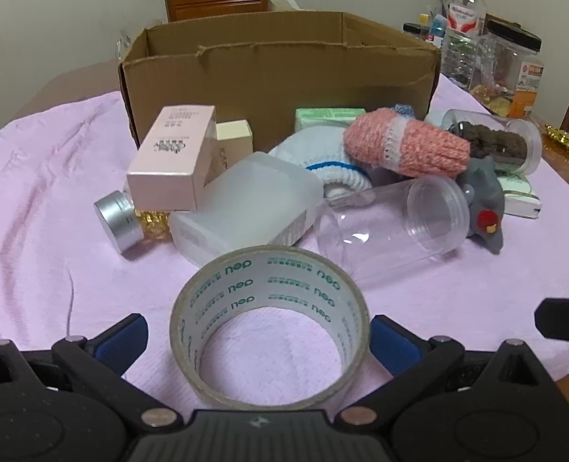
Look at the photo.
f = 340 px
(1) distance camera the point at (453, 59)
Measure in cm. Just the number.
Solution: 47.8
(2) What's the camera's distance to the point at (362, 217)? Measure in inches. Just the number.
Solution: 8.0
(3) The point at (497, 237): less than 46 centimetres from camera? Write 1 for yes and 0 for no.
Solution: 1
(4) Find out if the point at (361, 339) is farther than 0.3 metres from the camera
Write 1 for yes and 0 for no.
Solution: 0
